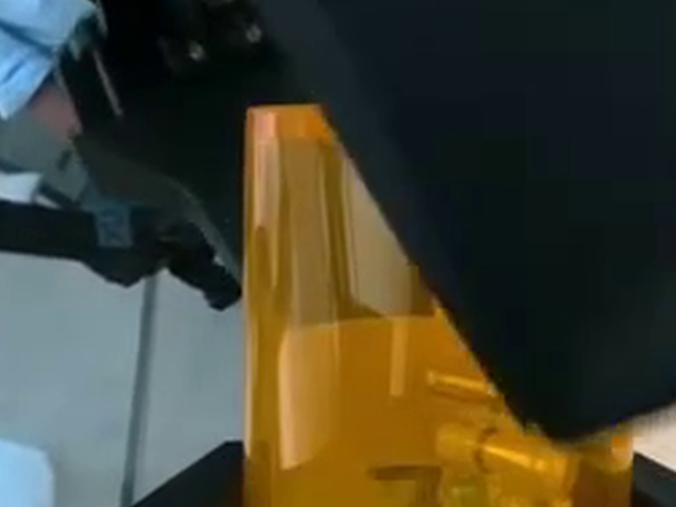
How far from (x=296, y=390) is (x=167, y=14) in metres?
0.089

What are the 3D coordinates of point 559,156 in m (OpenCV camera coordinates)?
(0.014, -0.006, 0.055)

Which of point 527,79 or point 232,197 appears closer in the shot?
point 527,79

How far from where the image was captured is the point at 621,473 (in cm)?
8.4

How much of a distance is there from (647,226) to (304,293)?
0.038 metres

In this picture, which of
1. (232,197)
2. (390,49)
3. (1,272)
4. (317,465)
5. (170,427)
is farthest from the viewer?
(1,272)

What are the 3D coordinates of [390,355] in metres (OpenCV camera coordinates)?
(0.005, 0.010, 0.082)

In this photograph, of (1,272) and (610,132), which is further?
(1,272)

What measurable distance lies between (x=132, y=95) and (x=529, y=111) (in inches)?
4.28

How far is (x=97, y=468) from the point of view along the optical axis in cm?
253.6

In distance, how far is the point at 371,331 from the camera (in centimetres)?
8.3

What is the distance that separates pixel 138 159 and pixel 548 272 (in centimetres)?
10.4

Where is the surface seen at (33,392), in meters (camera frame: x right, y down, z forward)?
(-1.076, 0.496, 3.060)

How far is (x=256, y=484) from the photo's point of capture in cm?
8.9

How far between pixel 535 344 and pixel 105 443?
8.711 feet

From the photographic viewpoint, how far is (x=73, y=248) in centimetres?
82.2

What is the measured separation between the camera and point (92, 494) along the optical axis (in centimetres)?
249.9

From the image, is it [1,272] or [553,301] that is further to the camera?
[1,272]

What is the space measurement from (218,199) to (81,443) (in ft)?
8.894

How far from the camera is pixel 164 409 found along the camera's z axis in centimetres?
238.6

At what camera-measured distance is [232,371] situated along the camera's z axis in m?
2.231

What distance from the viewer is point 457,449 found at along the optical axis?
0.078m

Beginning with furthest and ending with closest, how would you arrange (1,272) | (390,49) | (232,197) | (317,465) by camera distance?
1. (1,272)
2. (232,197)
3. (317,465)
4. (390,49)
